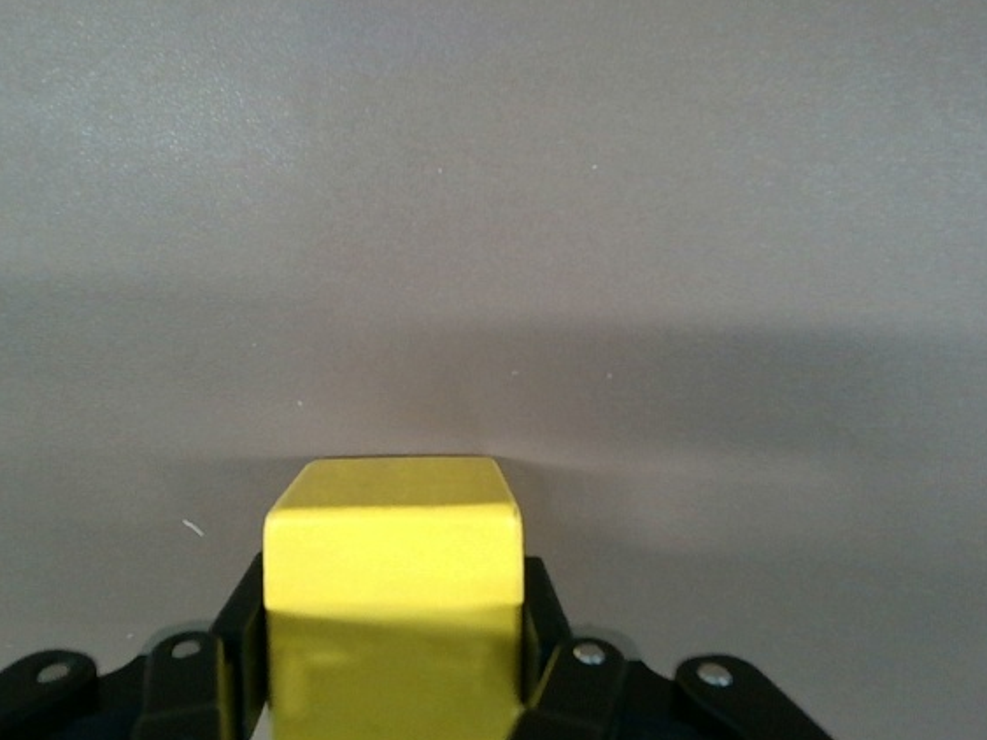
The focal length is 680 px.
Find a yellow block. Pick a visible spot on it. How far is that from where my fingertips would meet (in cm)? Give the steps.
Where the fingertips would meet: at (405, 593), depth ≈ 16.4 cm
Yellow block: at (393, 555), depth ≈ 12.9 cm
Forward = object depth - fingertip depth = 12.9 - 16.4 = -3.5 cm
Right of the fingertips ≈ 0.0 cm
Down from the fingertips ≈ -2.0 cm
Distance = √(forward² + right² + down²) = √((-3.5)² + 0.0² + (-2.0)²) = 4.0 cm
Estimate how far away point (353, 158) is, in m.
0.169
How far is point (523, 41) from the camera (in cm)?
16.4
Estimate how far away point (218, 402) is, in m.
0.179
